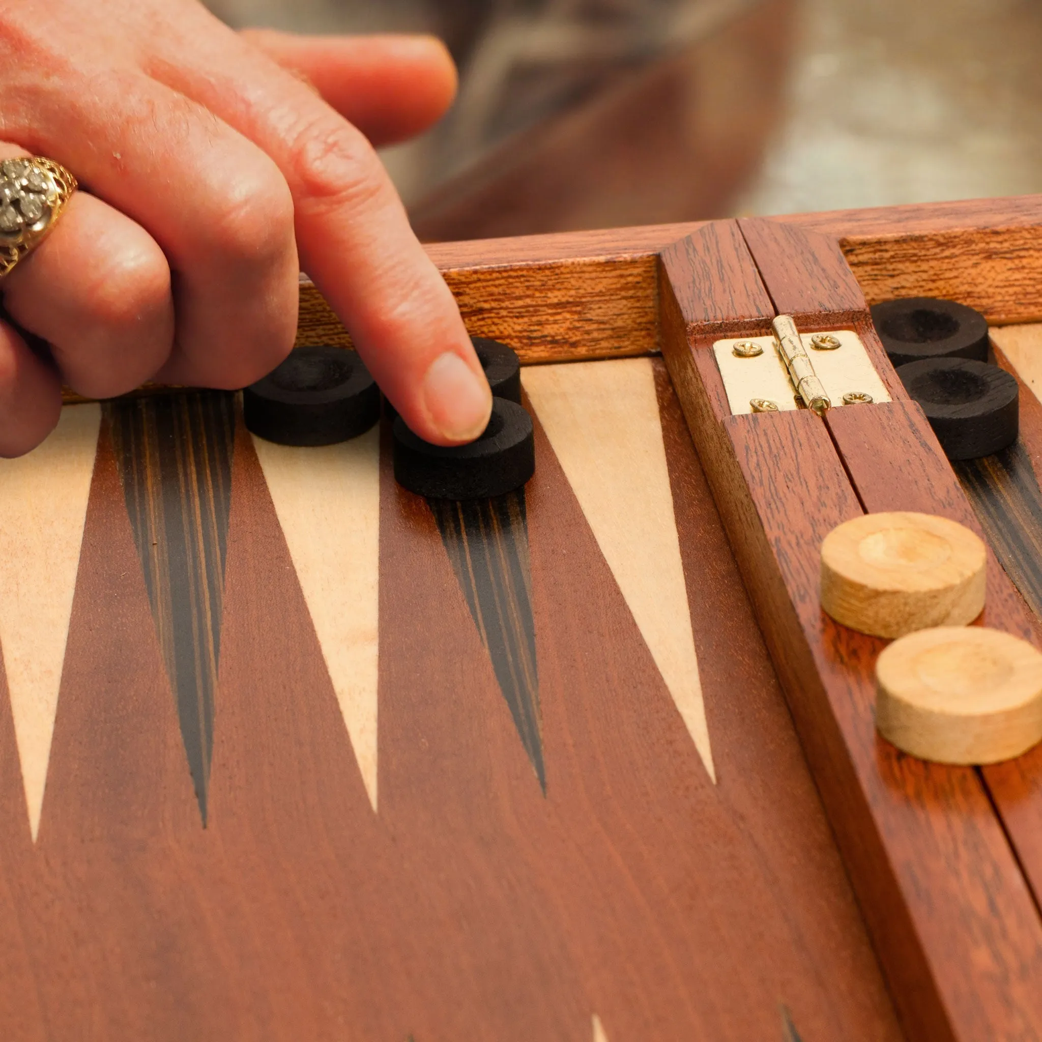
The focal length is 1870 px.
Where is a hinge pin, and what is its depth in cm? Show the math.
Location: (799, 365)
Opposite edges: (777, 316), (822, 415)
Apparent span = √((822 - 777)² + (415 - 316)²) = 109 px
Physical span ≈ 2.3 cm
Depth = focal length × physical span / apparent span = 1870 × 2.3 / 109 = 39.5 cm
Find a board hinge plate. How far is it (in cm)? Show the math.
Location: (796, 371)
Opposite edges: (717, 365), (877, 373)
Apparent span = √((877 - 717)² + (373 - 365)²) = 160 px
Physical span ≈ 3.5 cm
Depth = focal length × physical span / apparent span = 1870 × 3.5 / 160 = 40.9 cm
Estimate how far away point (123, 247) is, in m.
0.39
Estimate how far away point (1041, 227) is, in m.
0.44
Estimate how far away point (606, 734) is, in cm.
34.4
